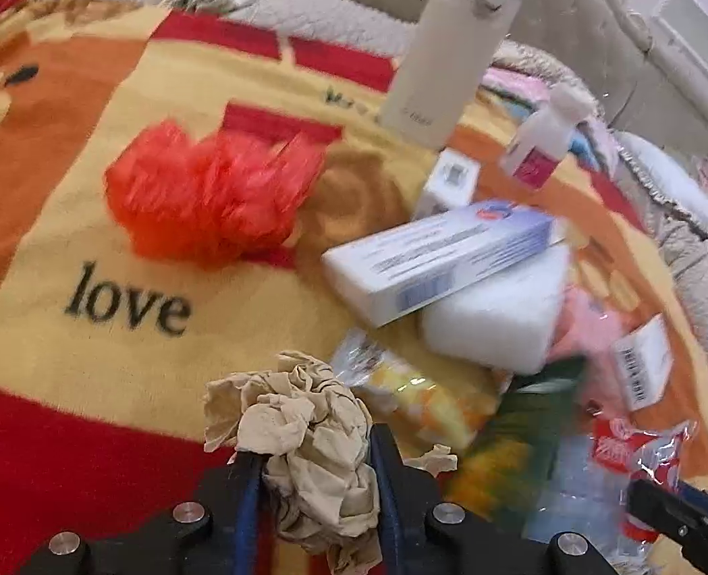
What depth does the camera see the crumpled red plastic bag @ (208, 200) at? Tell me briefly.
Approximately 14.9 cm.
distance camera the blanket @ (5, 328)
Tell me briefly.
12.4 cm from the camera.
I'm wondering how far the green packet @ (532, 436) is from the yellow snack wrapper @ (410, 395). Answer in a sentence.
I'd say 5.8 cm.
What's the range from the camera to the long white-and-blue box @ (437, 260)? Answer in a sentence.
That's 17.3 cm.
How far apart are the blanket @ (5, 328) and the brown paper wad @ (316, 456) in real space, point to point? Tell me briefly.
About 13.7 cm, straight-line.
